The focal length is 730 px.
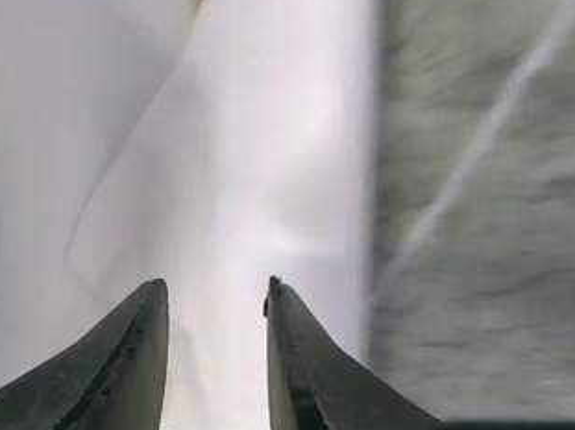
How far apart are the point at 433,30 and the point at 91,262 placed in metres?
0.124

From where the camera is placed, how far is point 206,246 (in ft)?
0.686

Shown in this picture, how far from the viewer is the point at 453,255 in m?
0.187

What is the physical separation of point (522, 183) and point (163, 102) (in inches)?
3.84

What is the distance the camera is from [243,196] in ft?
0.661

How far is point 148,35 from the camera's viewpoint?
0.199 meters

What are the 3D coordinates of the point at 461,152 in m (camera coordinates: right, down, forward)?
(0.042, -0.015, 0.179)

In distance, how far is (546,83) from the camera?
0.554ft

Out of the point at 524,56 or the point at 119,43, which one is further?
the point at 119,43

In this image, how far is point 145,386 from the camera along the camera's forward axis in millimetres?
117

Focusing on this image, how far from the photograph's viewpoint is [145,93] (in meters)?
0.204

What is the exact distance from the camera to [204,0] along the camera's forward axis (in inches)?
7.53

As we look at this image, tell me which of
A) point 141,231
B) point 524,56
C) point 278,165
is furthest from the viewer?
point 141,231

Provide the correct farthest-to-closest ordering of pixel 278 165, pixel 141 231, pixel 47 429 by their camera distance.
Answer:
pixel 141 231 → pixel 278 165 → pixel 47 429

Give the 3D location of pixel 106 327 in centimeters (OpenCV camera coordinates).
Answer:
(-2.9, 1.8, 11.6)

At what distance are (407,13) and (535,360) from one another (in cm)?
9.2

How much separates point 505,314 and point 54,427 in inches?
5.35

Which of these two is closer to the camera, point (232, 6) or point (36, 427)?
point (36, 427)

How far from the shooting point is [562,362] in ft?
0.605

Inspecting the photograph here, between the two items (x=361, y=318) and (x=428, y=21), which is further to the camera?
(x=361, y=318)

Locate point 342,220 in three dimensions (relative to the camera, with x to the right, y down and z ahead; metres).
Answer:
(0.014, 0.001, 0.194)
